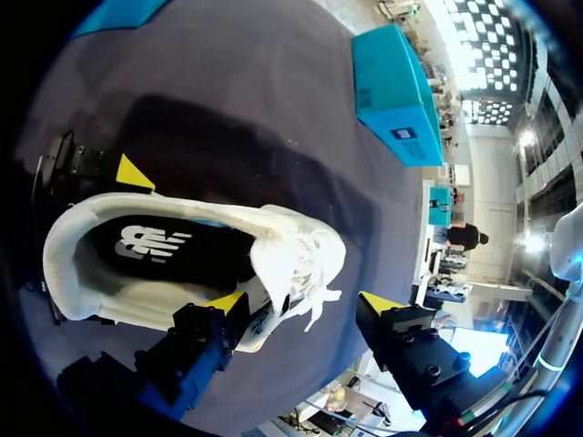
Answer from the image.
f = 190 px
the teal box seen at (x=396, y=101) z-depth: 26.9 cm.
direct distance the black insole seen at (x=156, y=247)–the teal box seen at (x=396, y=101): 40.0 cm.
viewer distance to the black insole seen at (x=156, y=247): 10.8 cm.
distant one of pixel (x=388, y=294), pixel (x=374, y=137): Pixel (x=388, y=294).
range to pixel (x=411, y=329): 7.1 cm.
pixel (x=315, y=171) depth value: 26.9 cm.
